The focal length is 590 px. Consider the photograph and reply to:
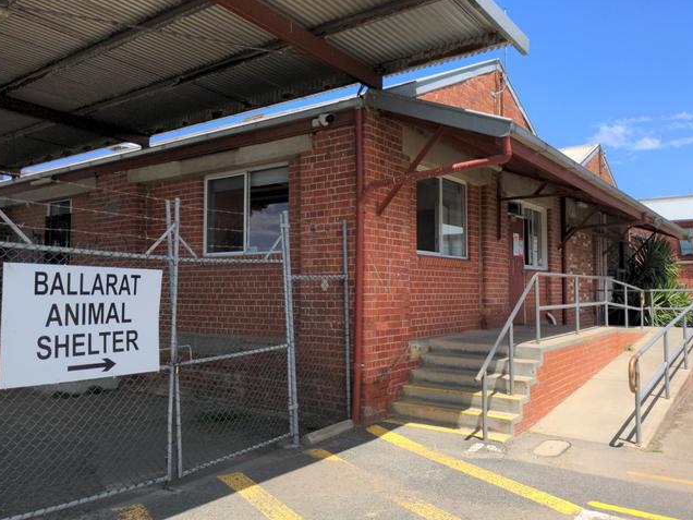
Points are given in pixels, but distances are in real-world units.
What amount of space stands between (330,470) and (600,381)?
5110 millimetres

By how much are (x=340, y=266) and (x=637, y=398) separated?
11.8ft

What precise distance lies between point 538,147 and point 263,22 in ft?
11.0

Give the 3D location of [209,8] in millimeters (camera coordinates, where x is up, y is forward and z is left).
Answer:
(2401, 5608, 1304)

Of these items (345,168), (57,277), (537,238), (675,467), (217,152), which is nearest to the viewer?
(57,277)

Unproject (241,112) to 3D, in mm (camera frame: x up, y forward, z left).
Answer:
(2098, 8379, 1500)

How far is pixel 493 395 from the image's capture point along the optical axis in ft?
22.5

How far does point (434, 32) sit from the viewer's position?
6230 millimetres

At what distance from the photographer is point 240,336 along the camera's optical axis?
27.2 feet

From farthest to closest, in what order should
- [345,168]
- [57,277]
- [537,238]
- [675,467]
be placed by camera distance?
[537,238] > [345,168] > [675,467] > [57,277]

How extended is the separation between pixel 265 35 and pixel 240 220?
3140mm

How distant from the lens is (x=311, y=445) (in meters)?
6.08

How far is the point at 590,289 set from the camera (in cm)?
1504

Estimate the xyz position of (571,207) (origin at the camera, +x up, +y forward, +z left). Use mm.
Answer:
(1175, 13220, -5056)

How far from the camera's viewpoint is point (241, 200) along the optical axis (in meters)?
8.67

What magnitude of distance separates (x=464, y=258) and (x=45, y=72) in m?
6.33

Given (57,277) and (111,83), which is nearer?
(57,277)

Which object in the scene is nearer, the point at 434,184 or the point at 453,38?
the point at 453,38

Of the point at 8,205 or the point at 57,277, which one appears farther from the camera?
the point at 8,205

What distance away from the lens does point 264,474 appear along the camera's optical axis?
5219mm

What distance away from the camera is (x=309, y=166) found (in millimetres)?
7512

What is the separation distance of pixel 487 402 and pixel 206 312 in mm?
4422

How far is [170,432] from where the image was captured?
4851mm
